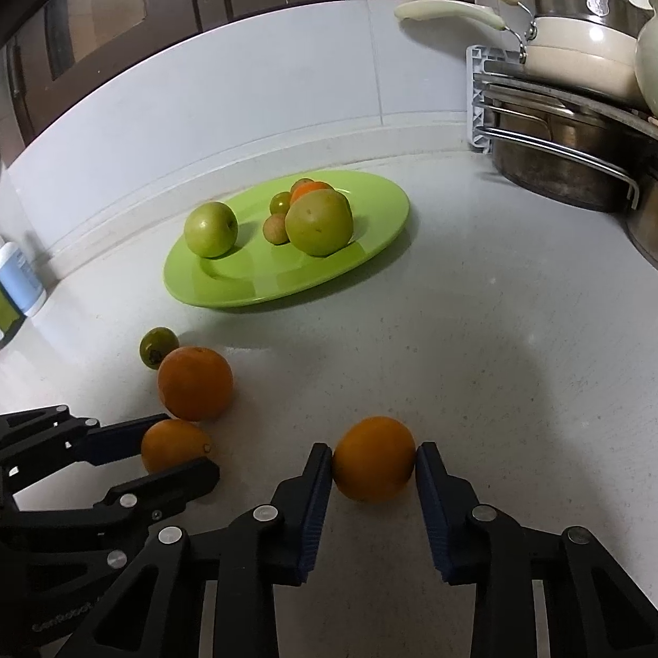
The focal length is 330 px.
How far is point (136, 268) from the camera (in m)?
0.29
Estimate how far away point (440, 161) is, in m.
0.37
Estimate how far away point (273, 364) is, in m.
0.18
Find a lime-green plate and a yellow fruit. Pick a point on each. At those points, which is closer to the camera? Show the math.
Lime-green plate: at (258, 271), depth: about 23.2 cm
Yellow fruit: at (373, 462), depth: about 11.2 cm
Depths: 11.2 < 23.2
Closer: yellow fruit
